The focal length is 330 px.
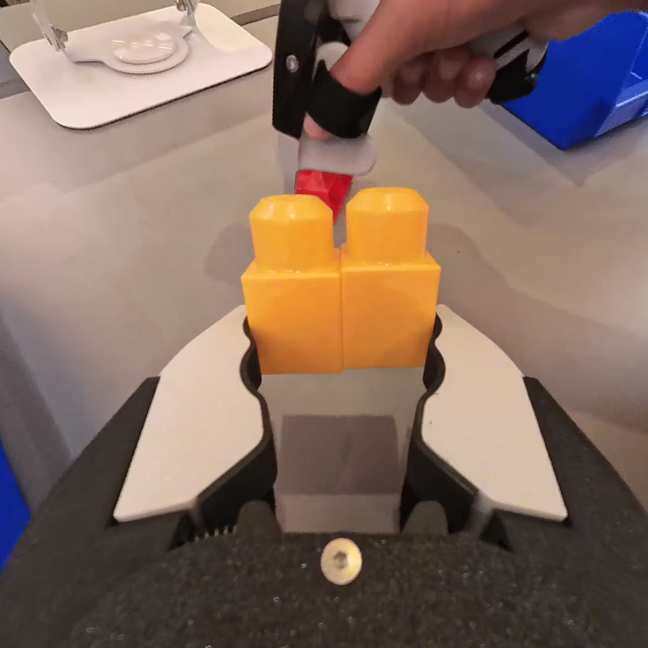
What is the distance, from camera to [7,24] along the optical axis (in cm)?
40.1

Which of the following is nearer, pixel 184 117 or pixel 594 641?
pixel 594 641

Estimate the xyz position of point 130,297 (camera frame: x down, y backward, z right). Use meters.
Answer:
(-0.017, -0.233, -0.128)

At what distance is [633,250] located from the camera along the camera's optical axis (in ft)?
0.818

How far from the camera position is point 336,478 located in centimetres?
17.7

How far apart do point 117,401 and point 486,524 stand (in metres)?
0.204

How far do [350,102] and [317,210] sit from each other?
9.2 cm

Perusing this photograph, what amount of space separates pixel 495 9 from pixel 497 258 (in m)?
0.156

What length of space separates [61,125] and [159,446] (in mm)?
369

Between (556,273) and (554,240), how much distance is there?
35 millimetres

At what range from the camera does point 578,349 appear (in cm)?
21.0

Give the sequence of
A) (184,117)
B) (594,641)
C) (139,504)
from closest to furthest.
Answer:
1. (594,641)
2. (139,504)
3. (184,117)

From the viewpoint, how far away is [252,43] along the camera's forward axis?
0.385 meters

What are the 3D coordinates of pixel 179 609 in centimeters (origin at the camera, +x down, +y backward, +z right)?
(3.8, -4.5, -1.9)

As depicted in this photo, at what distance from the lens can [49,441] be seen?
0.190 metres

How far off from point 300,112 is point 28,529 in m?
0.187

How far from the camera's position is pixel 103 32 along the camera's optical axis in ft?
1.276

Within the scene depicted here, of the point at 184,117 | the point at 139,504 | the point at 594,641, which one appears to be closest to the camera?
the point at 594,641

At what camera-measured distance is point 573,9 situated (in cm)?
12.9

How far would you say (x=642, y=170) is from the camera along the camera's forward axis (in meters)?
0.294

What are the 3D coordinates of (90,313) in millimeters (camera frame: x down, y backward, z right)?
(-6, -227, -150)

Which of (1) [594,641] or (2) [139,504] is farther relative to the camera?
(2) [139,504]
